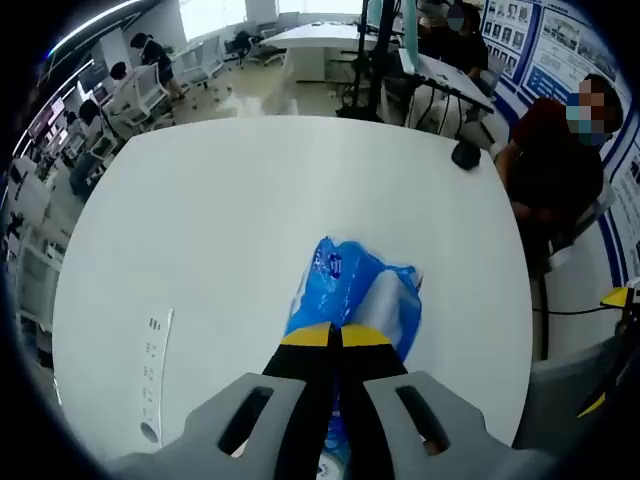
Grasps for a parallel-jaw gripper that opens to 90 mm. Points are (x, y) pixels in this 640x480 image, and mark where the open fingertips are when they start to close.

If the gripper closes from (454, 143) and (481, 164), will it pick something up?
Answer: Yes

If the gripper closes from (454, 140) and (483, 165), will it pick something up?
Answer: Yes

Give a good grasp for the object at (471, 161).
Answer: [[451, 143], [482, 165]]

